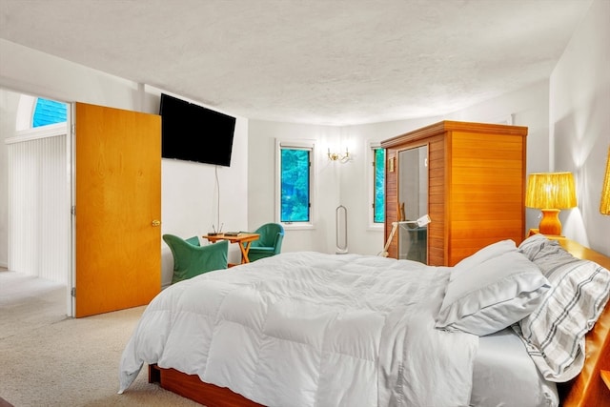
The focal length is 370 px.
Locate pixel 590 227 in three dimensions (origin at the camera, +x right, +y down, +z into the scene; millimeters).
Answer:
(1906, 159, 2467)

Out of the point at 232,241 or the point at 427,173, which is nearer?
the point at 427,173

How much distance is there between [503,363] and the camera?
139 cm

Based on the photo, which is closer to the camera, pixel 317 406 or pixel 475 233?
pixel 317 406

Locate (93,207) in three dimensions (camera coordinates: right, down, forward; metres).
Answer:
(-2.05, 0.04, 3.59)

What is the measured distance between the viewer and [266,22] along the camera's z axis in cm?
271

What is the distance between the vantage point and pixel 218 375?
1.80 m

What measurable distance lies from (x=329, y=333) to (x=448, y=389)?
509mm

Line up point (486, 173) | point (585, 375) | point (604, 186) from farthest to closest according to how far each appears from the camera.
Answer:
point (486, 173), point (604, 186), point (585, 375)

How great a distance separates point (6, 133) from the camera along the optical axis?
571cm

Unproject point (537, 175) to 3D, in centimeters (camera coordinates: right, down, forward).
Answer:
(176, -21, 280)

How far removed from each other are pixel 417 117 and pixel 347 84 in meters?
2.13

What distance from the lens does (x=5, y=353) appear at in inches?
109

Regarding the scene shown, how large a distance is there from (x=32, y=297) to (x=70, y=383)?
2582 mm

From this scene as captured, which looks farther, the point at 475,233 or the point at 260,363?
the point at 475,233

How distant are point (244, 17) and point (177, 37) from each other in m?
0.68

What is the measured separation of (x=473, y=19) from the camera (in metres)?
2.67

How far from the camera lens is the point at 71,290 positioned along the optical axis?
3.52m

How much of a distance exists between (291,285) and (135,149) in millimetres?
2637

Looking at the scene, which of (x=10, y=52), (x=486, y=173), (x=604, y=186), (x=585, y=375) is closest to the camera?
(x=585, y=375)

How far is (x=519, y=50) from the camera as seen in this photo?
3.26 meters

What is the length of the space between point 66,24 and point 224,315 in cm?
250

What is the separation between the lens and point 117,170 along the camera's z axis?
148 inches
